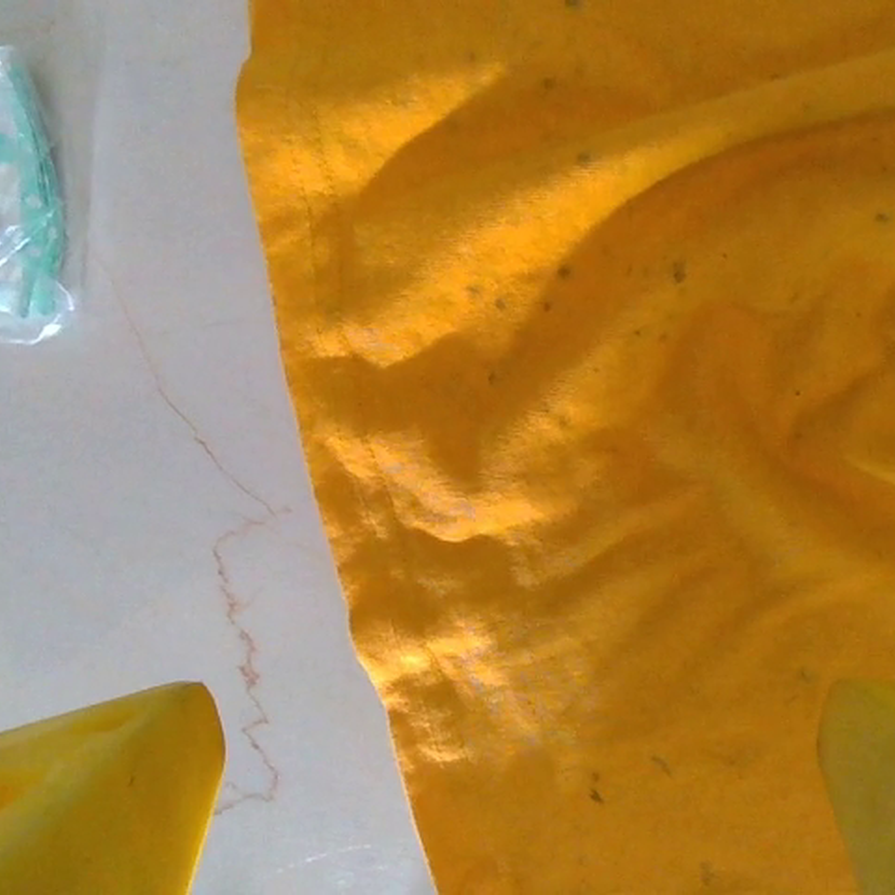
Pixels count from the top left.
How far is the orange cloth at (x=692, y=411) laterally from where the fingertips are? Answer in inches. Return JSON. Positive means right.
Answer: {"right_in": 1.5}
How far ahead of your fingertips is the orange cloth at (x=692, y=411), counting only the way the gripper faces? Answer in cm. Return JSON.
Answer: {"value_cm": 8.1}
